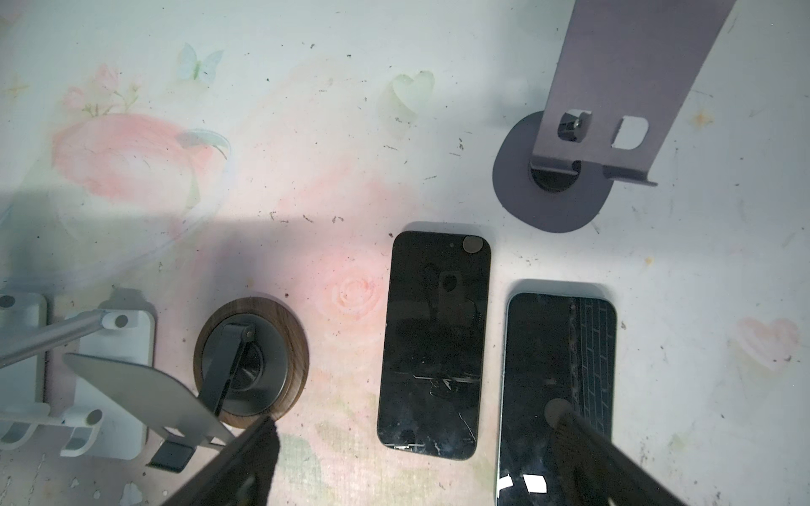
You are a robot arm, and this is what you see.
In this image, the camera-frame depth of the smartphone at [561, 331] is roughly 19.8 centimeters.
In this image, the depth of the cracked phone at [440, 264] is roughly 21.1 centimeters.
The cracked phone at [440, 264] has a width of 7.1 centimeters.
